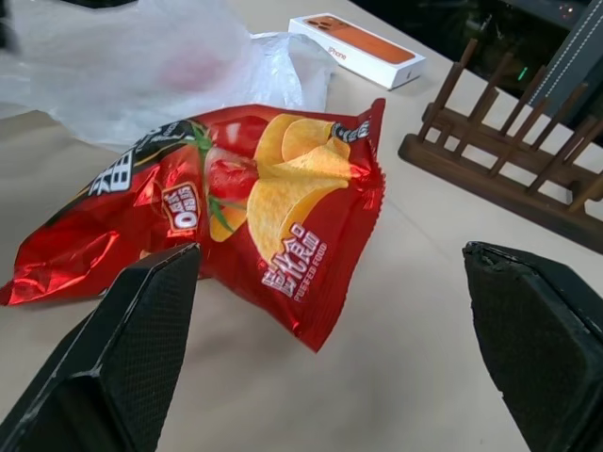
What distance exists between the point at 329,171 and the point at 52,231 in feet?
0.424

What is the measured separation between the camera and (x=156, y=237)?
17.3 cm

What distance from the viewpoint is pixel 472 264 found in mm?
95

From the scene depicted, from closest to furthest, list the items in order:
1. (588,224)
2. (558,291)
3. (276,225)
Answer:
1. (558,291)
2. (276,225)
3. (588,224)

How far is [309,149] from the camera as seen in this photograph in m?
0.185

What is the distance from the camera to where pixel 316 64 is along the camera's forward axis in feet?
1.174

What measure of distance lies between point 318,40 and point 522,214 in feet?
1.077

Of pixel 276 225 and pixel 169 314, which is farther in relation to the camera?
pixel 276 225

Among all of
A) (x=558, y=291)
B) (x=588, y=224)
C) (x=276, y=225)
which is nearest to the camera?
(x=558, y=291)

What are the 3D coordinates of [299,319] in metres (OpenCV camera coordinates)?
(0.001, 0.036, 0.144)

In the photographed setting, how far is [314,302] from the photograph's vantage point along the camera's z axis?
0.482 ft

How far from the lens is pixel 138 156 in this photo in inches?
6.51

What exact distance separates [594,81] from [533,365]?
82.0cm

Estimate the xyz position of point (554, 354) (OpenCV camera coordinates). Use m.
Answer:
(0.045, 0.022, 0.063)

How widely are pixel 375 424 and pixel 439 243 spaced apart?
15.4 cm

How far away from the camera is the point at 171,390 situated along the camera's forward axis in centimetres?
8.0

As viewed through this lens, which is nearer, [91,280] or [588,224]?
[91,280]

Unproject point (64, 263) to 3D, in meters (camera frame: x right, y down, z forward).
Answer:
(-0.106, 0.017, 0.169)

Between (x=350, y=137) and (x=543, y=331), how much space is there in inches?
5.58

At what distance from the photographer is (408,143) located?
342 mm

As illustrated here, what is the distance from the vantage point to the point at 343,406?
173 millimetres

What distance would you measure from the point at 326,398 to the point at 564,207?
0.961ft
